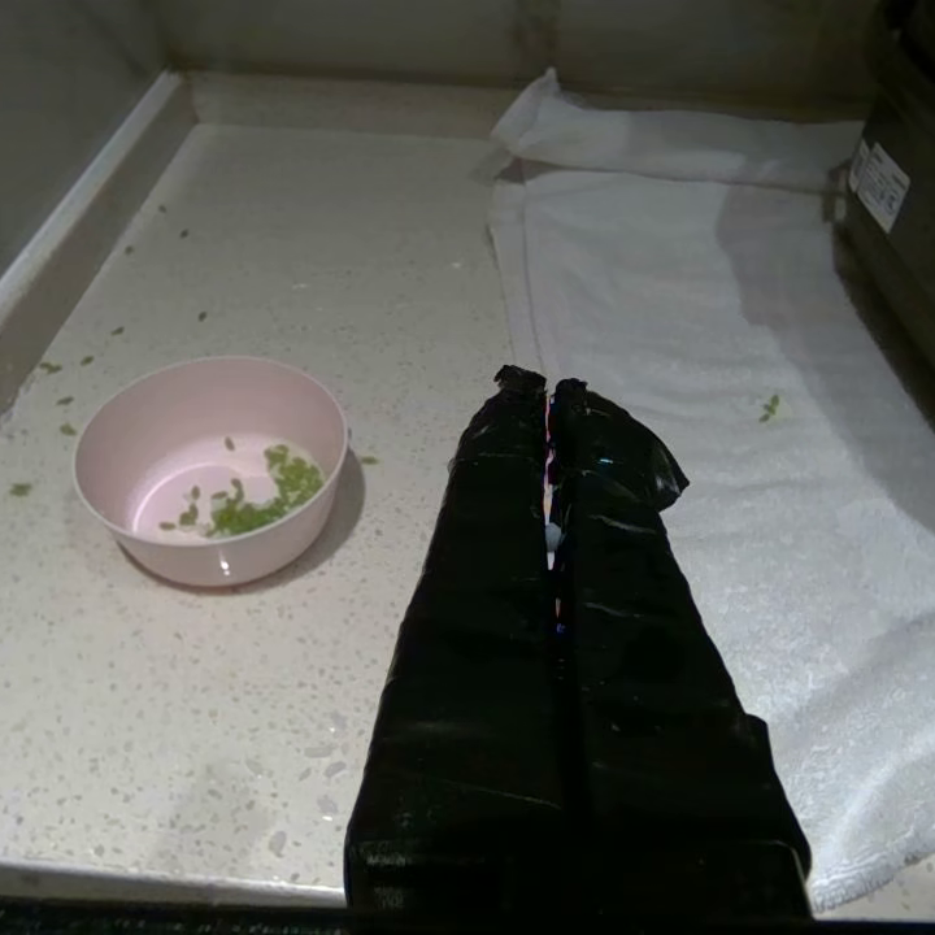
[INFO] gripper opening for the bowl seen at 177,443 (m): 0.118
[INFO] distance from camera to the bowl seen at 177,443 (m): 0.420
